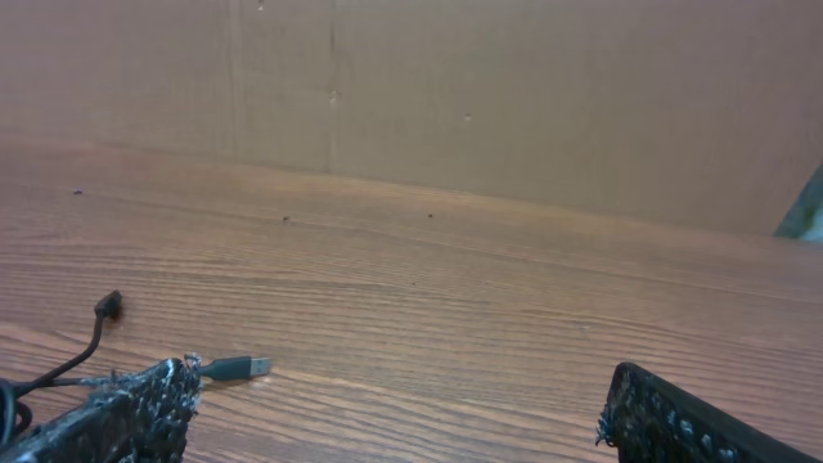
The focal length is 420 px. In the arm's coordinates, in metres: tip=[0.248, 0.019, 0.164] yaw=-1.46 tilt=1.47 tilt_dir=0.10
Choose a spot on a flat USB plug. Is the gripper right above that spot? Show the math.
Flat USB plug: at (238, 368)
Spot straight below the gripper: below the picture
Error right in the picture ≈ -0.107 m
Error up in the picture ≈ 0.146 m
Picture right, in the arm's axes = (cos(yaw), sin(yaw)) = (cos(-1.46), sin(-1.46)) = (0.111, -0.994)
Picture up, in the arm's axes = (-sin(yaw), cos(yaw)) = (0.994, 0.111)
Move = error right * picture right + error up * picture up = -0.107 * (0.111, -0.994) + 0.146 * (0.994, 0.111) = (0.133, 0.123) m
Goal = tip + move = (0.248, 0.019) + (0.133, 0.123) = (0.381, 0.142) m
Length of the move = sqrt(0.133^2 + 0.123^2) = 0.181 m
Lined up (within 0.02 m)? 0.181 >= 0.02, so no
